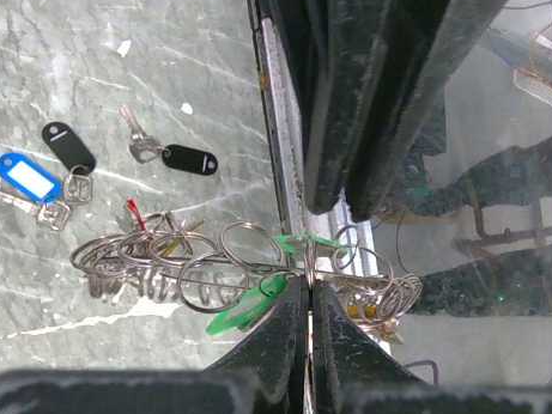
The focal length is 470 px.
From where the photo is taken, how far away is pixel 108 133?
0.405m

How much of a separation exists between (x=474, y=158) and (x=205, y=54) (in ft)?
1.139

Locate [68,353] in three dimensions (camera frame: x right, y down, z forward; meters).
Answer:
(-0.158, 0.112, 0.365)

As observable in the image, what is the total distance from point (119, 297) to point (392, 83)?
33.5cm

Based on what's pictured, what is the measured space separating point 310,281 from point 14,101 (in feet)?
1.116

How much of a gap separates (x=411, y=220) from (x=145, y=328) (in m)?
0.300

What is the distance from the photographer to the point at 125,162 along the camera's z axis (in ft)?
1.330

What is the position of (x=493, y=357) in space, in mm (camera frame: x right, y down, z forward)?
(259, 179, 528)

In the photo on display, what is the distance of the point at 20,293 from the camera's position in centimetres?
36.2

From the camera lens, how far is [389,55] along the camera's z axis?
103mm

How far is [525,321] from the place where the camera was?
55.6 cm

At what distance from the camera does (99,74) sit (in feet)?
1.349

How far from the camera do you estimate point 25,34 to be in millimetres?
396

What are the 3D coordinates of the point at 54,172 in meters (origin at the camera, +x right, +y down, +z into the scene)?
(-0.173, -0.026, 0.385)

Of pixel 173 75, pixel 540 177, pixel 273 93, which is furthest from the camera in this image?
pixel 540 177

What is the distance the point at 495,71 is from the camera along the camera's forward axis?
0.636 meters

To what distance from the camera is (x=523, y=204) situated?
59.2 centimetres

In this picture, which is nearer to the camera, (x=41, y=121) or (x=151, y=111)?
(x=41, y=121)

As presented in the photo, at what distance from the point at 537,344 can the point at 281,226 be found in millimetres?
375

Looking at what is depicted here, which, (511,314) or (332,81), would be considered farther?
(511,314)

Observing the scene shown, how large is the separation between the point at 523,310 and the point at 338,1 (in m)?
0.582

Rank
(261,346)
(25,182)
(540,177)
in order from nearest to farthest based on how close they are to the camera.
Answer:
1. (261,346)
2. (25,182)
3. (540,177)

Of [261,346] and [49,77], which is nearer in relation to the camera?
[261,346]
